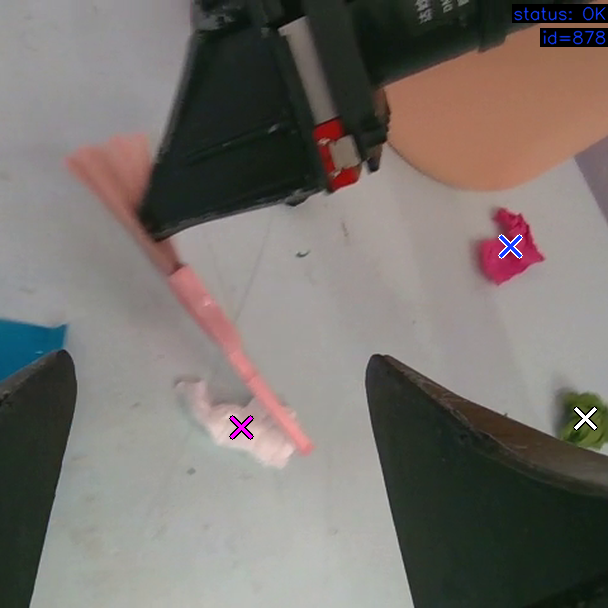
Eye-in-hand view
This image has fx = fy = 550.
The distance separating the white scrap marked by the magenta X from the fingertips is one hundred seventy millimetres.
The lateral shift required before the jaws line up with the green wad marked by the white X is two hundred seventy-three millimetres to the right.
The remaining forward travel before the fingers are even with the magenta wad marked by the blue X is two hundred fifty millimetres.
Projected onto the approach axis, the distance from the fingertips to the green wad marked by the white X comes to one hundred ten millimetres.
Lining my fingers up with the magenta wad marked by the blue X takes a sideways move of two hundred forty-six millimetres to the right.
